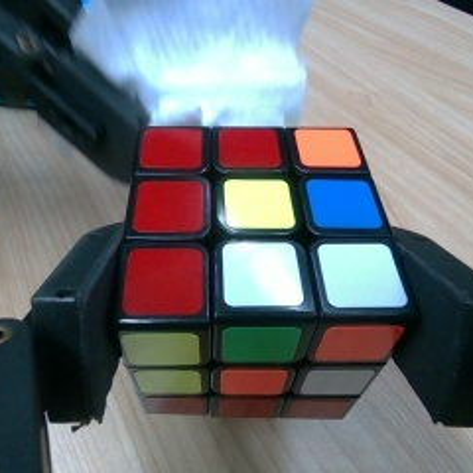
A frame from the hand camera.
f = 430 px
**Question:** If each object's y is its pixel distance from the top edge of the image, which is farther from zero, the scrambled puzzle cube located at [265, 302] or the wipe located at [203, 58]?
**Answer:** the scrambled puzzle cube

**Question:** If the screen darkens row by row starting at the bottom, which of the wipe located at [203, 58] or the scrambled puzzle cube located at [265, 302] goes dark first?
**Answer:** the scrambled puzzle cube

